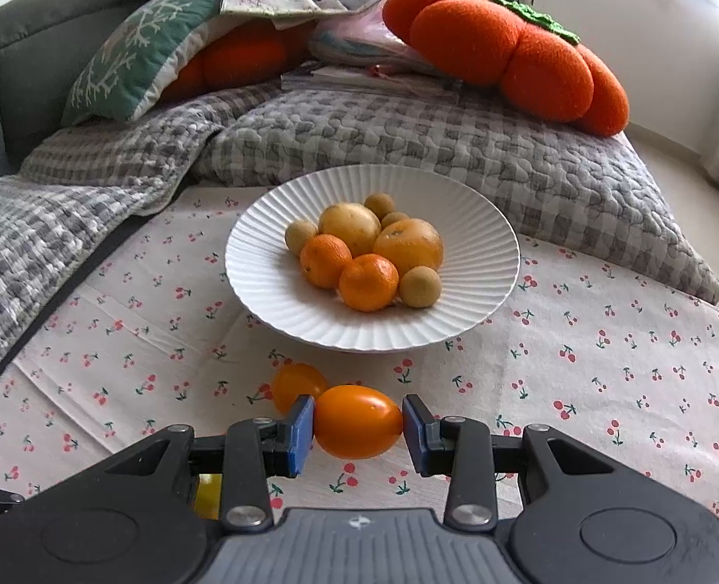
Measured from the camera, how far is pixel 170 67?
42.3 cm

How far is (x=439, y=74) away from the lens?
0.49 m

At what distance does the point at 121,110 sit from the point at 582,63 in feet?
1.91

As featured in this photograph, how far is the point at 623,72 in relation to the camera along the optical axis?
4.863 ft

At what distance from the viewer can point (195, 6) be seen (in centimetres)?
40.8

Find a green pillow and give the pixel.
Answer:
(145,58)

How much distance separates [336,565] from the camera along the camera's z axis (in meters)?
0.04

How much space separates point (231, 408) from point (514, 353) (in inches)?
7.45

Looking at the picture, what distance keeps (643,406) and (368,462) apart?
0.20 metres

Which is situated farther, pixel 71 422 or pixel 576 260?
pixel 576 260

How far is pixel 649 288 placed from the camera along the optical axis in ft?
0.91

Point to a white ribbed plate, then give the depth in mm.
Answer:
(279, 295), 250 mm

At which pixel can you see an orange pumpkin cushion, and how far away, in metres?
(520,55), 0.338 metres

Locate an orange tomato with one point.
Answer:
(297,384)

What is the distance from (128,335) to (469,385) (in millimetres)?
257

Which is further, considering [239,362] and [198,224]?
[198,224]

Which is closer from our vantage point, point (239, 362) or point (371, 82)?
point (239, 362)

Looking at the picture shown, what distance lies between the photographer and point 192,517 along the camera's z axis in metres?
0.05

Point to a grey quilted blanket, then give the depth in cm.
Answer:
(413, 141), 35.4 cm

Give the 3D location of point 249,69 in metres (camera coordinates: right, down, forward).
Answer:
(-0.173, -0.359, 0.519)

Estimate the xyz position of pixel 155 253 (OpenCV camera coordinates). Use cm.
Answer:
(-20.0, -4.0, 33.7)

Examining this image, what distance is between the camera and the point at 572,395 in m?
0.22
